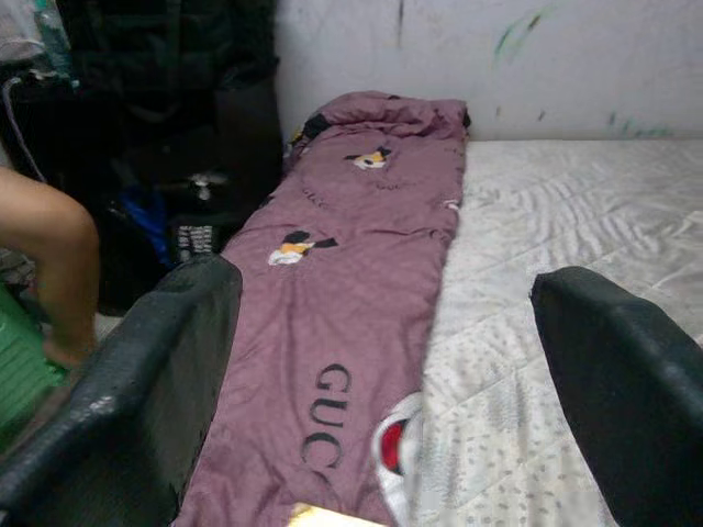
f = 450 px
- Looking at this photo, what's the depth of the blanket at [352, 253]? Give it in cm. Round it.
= 77
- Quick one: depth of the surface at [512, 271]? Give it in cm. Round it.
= 71
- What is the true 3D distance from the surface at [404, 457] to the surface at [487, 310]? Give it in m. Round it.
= 0.27
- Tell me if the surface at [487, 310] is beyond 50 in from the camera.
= no
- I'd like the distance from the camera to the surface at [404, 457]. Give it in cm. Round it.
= 44
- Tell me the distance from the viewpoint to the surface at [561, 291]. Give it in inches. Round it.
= 4
